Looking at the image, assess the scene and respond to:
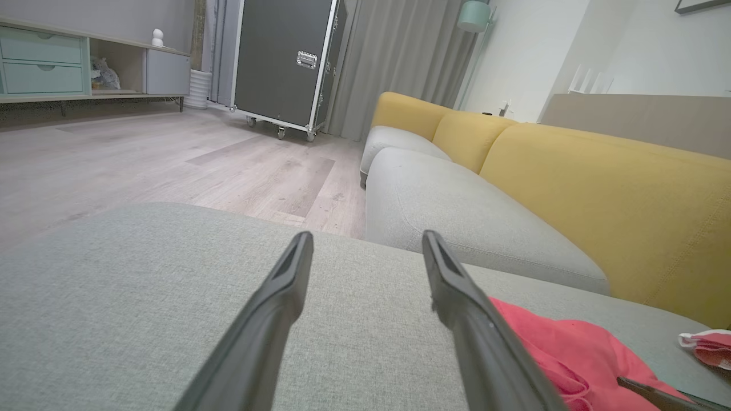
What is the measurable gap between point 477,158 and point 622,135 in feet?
2.20

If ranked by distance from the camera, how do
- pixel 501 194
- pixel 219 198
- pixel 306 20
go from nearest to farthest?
pixel 501 194 → pixel 219 198 → pixel 306 20

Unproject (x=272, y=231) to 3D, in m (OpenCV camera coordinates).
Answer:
(-0.124, 0.019, 0.375)

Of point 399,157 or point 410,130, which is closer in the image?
point 399,157

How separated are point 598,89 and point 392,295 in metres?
2.02

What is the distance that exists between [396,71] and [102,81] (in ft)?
8.94

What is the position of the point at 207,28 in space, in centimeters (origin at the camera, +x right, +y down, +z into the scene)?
(-160.2, -192.5, 275.1)

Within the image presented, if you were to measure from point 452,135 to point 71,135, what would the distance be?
7.725 ft

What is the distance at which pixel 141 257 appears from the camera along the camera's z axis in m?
0.26

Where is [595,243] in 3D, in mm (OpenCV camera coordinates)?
(651, 73, 769)

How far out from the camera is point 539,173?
3.583ft

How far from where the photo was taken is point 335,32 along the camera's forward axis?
7.661 feet

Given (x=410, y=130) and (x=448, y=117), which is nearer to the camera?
(x=448, y=117)

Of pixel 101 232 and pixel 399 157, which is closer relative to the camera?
pixel 101 232

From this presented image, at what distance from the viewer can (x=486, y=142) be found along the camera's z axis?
5.258ft

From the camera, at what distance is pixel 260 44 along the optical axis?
2.19 meters

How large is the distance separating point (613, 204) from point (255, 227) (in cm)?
91.8

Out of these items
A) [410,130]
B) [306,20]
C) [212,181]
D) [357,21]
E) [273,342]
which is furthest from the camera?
[357,21]

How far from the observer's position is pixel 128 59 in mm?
1873

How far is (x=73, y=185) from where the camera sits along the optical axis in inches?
38.29

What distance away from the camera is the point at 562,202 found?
36.83 inches

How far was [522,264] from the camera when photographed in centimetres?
60.7

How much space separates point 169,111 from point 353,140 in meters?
1.92
